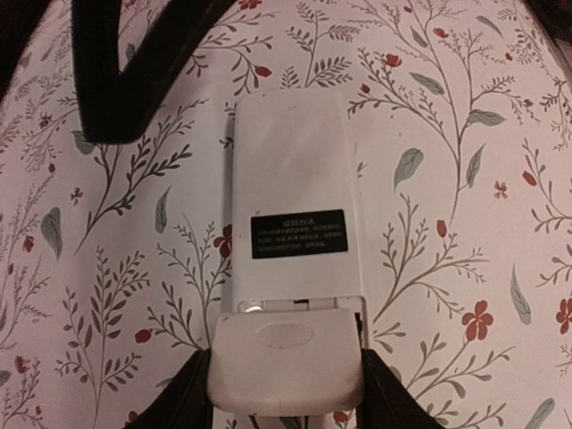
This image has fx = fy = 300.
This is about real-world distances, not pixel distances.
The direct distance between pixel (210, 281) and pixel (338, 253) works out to 0.059 meters.
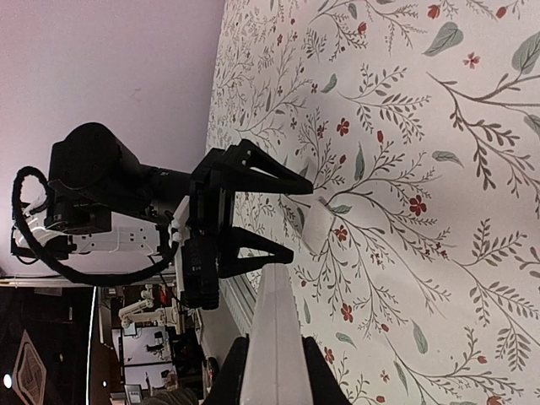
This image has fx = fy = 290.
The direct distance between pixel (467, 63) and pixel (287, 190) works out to 0.168 meters.
